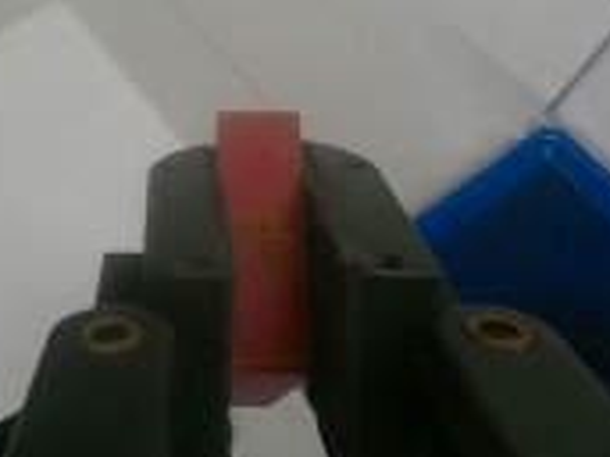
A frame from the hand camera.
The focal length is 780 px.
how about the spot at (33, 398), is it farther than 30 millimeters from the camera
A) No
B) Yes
B)

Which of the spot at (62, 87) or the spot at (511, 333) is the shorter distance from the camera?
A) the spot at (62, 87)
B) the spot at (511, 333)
B)

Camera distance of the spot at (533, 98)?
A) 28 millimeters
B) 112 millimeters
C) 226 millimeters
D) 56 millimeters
C)

